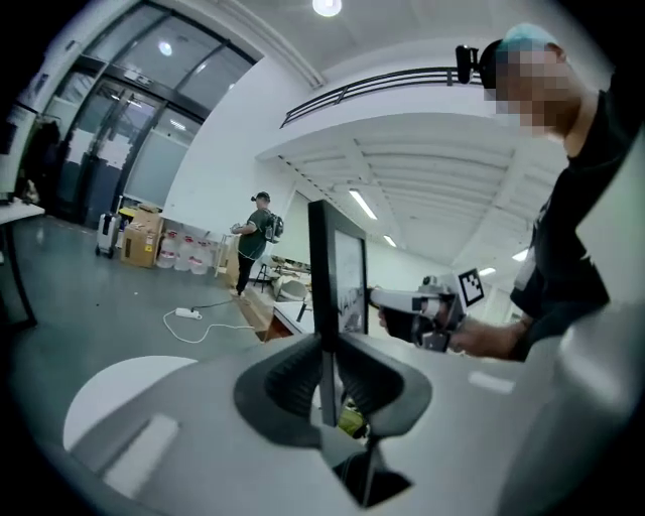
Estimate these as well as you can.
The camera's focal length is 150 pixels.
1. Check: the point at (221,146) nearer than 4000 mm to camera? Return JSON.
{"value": true}
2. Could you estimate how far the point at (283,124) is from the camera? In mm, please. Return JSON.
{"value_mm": 2610}
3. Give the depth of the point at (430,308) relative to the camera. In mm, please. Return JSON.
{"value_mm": 197}
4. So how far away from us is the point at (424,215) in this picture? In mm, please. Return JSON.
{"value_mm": 2856}
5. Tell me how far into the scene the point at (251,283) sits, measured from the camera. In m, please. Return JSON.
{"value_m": 3.306}
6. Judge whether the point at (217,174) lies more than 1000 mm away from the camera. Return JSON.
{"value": true}
